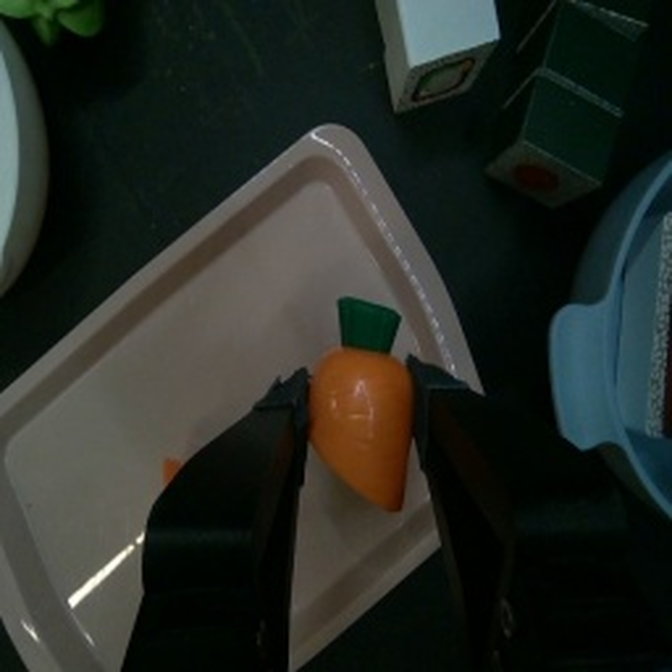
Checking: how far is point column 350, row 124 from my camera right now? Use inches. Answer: Point column 350, row 124 sits about 7.4 inches away.
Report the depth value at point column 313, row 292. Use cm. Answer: Point column 313, row 292 sits about 18.7 centimeters away.
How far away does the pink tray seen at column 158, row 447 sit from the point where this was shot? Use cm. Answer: The depth is 18.5 centimeters.
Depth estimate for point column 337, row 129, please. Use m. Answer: Point column 337, row 129 sits about 0.179 meters away.
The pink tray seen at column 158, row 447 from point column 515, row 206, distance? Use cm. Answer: I'd say 18.3 centimeters.
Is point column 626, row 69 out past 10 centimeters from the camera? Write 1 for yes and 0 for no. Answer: 1
